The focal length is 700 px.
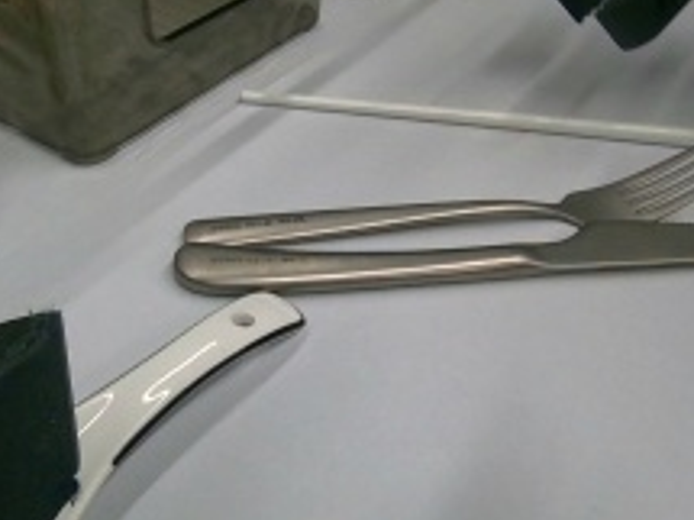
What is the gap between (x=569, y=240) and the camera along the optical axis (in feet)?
0.776

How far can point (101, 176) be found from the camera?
243 millimetres

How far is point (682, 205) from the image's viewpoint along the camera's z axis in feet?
0.871

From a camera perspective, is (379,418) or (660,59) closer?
(379,418)

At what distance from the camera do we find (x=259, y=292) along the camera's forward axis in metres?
0.210

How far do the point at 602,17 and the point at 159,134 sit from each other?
166mm

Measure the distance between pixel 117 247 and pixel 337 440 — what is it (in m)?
0.095

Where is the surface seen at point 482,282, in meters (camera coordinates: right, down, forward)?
(0.043, 0.007, 0.224)

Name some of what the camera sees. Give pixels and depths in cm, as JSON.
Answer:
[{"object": "shiny spoon handle", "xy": [166, 373], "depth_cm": 17.6}, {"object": "knife", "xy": [637, 243], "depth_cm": 23.8}]

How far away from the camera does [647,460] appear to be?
182 mm

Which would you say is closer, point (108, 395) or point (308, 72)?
point (108, 395)

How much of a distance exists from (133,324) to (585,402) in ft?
0.423

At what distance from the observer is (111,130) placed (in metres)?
0.243

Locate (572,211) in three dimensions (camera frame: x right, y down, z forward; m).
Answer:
(0.081, -0.017, 0.251)

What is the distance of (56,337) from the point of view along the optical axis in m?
0.078

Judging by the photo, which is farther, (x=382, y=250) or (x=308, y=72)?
(x=308, y=72)

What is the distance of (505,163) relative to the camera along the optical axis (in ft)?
0.899

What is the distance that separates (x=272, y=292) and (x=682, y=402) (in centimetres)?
12.3
